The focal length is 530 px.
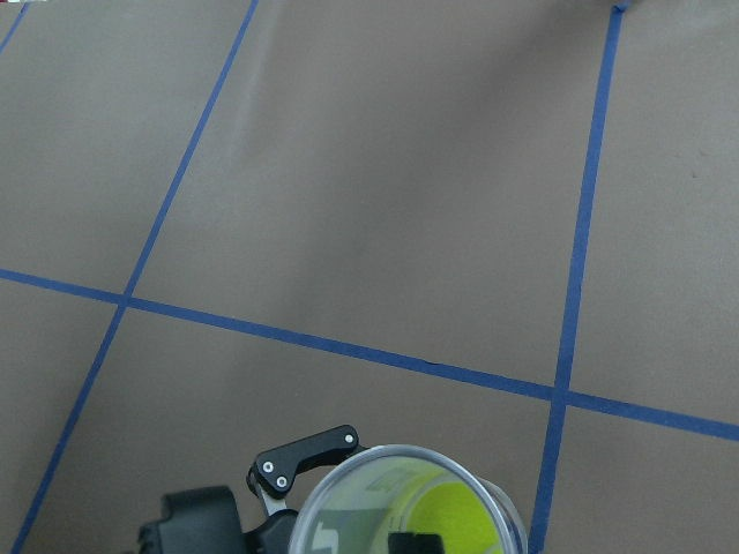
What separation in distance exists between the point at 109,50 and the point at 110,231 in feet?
0.901

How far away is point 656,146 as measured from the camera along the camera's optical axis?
422mm

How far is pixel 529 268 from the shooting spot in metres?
0.414

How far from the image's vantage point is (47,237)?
57.8 centimetres

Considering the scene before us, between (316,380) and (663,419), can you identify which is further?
(316,380)

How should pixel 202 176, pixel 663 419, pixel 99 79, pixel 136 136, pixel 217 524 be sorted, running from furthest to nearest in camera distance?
pixel 99 79, pixel 136 136, pixel 202 176, pixel 663 419, pixel 217 524

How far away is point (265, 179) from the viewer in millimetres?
523

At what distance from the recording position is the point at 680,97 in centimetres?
43.2

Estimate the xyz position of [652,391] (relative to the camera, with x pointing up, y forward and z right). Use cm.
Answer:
(-7.9, 35.8, 19.1)

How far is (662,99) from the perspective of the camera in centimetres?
43.6

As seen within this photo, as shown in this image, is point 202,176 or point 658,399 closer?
point 658,399

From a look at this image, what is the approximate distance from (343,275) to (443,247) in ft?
0.291

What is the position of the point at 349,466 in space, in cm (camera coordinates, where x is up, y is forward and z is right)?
(-8.4, 23.4, -0.9)

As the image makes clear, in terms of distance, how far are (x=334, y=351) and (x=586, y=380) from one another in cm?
19.1

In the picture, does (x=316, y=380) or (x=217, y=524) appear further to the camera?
(x=316, y=380)

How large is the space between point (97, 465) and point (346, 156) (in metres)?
0.352

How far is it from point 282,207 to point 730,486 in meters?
0.403

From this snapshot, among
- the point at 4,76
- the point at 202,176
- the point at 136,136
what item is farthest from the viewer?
the point at 4,76

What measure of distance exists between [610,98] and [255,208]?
0.330 m

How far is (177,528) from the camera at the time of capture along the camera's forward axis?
0.209 meters

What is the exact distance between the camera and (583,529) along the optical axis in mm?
339

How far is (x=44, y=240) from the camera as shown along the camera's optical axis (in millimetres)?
578

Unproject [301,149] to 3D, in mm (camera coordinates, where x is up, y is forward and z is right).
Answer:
(124, 524, -67)
